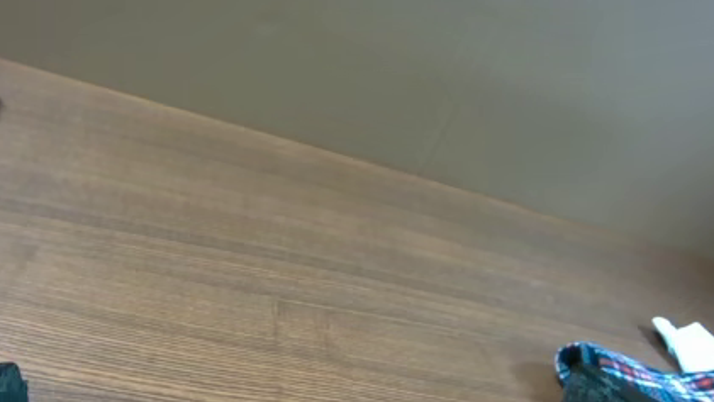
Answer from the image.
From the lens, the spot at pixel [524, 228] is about 0.668m away.
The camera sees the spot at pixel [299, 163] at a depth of 0.580m.
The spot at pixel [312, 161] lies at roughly 0.596m from the camera.
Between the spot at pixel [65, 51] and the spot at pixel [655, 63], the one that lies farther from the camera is the spot at pixel [655, 63].
